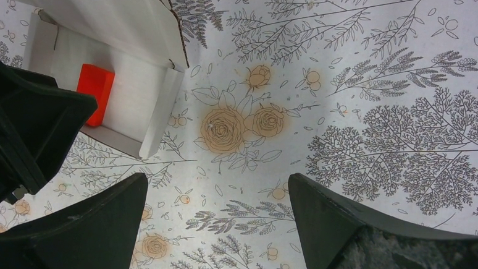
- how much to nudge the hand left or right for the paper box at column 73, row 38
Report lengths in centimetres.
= left by 13.4
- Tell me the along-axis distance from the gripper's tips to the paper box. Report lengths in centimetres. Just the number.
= 15.1
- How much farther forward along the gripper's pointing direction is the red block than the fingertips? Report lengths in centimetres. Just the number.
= 11.4
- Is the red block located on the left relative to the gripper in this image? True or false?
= True.
